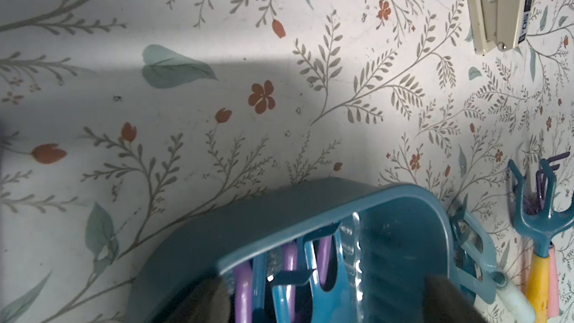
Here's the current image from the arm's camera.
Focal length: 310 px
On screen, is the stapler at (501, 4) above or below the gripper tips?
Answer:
In the image, the stapler at (501, 4) is above the gripper tips.
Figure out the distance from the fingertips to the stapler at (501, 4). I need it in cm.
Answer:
About 25.8 centimeters from the stapler at (501, 4).
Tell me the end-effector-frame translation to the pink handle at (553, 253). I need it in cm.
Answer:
Using the gripper's own axes, the move from the fingertips to the pink handle at (553, 253) is 28.5 centimeters to the right, 22.2 centimeters down and 20.6 centimeters forward.
